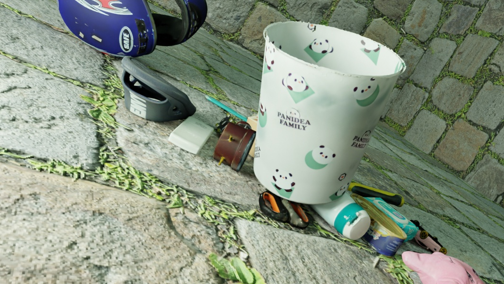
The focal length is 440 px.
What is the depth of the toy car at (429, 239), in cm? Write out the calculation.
Endpoints: (410, 220), (446, 253)
True span: about 11.3 cm
Span in pixels = sqrt((446 - 410)^2 + (253 - 220)^2) = 49 px
Depth = focal length * true span / span in pixels = 440 * 11.3 / 49 = 101.5 cm
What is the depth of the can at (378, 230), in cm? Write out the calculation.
Endpoints: (351, 194), (401, 245)
True span: about 13.9 cm
Span in pixels = sqrt((401 - 351)^2 + (245 - 194)^2) = 71 px
Depth = focal length * true span / span in pixels = 440 * 13.9 / 71 = 86.1 cm
